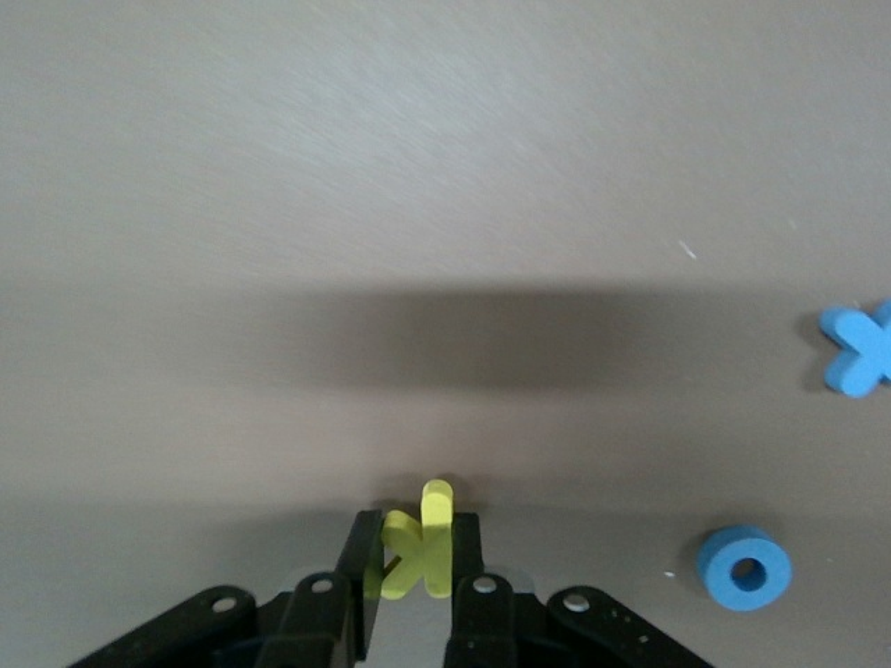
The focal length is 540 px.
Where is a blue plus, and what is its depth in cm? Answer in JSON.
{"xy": [861, 365], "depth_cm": 14.4}
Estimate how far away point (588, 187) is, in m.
0.142
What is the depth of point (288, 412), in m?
0.157
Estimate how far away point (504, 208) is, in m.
0.143
